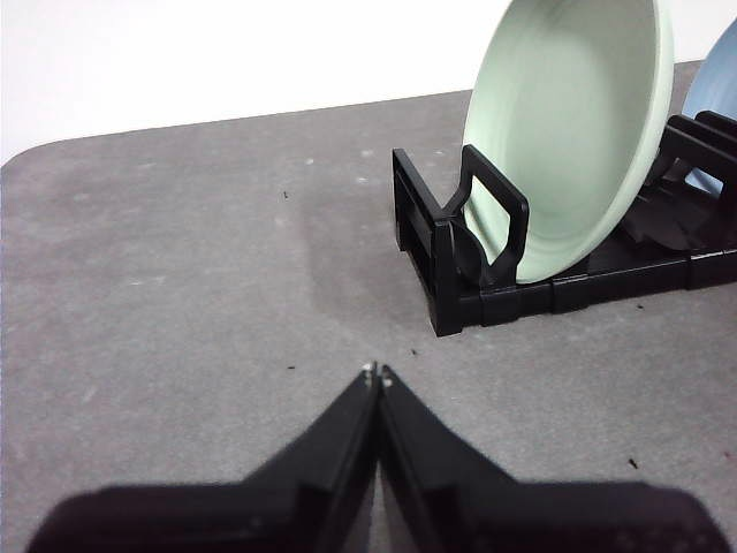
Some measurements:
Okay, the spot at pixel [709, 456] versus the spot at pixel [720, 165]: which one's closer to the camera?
The spot at pixel [709, 456] is the nearer one.
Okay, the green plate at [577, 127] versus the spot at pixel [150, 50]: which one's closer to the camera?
The green plate at [577, 127] is the nearer one.
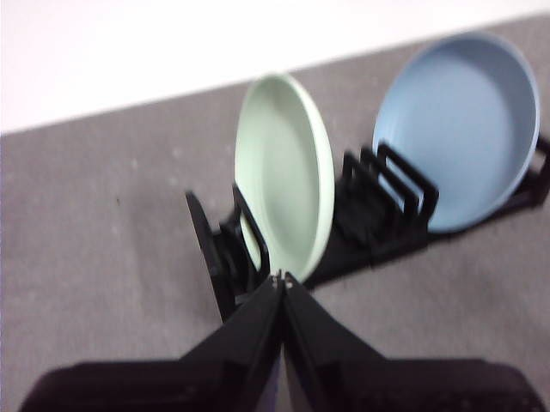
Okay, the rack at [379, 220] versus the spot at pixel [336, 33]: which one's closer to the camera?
The rack at [379, 220] is the nearer one.
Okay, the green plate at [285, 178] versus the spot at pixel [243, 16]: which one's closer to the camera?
The green plate at [285, 178] is the nearer one.
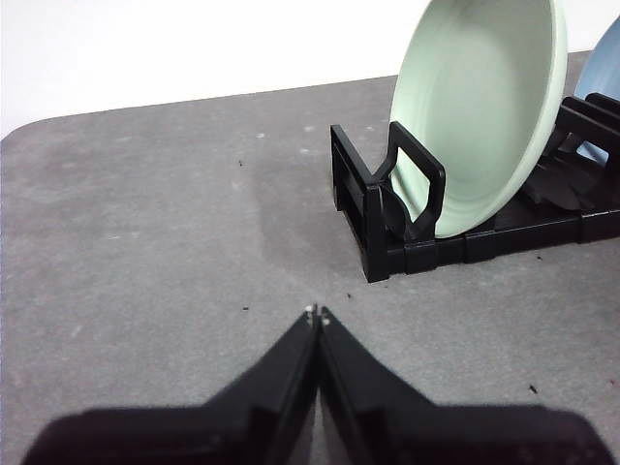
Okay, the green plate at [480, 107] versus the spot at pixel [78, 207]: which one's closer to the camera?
The green plate at [480, 107] is the nearer one.
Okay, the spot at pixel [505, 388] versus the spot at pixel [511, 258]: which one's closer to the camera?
The spot at pixel [505, 388] is the nearer one.
